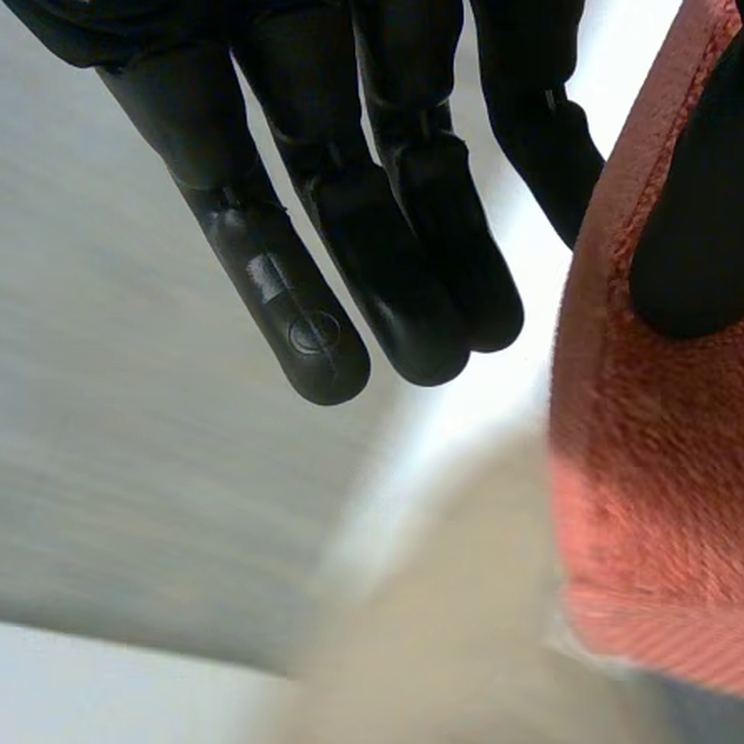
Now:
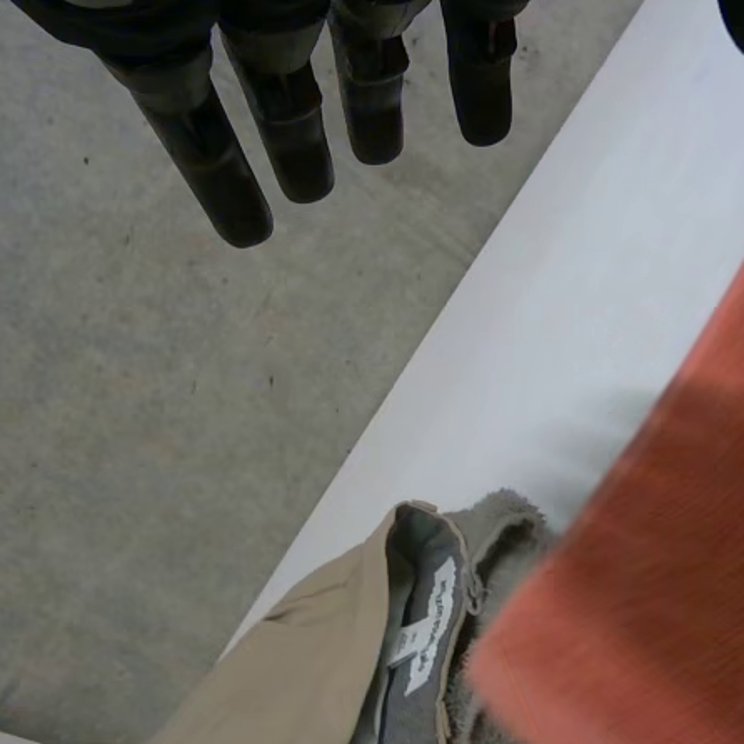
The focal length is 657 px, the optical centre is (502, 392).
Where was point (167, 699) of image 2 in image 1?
[328, 618]
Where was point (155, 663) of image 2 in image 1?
[313, 586]
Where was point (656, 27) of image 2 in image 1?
out of view
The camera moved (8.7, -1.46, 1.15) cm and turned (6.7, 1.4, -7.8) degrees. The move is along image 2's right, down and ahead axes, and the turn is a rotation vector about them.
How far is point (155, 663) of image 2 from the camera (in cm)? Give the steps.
Same point in image 1: (313, 586)
Lens distortion: small
Corrected for the turn = (313, 586) rotated by (-6.7, -1.4, 7.8) degrees = (256, 644)
Parallax in x = 256 - 155 = 101 px
Pixels from centre = 256 - 502 = -246 px
Depth = (focal length * move right - pixels from centre * move ahead) / parallax = (657 * 8.7 - (-246) * 1.15) / 101 = (5715.9 - (-282.9)) / 101 = 5998.8 / 101 = 59.4 cm
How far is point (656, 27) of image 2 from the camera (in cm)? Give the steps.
Same point in image 1: out of view, so can't triangulate
Depth ~ 61.6 cm
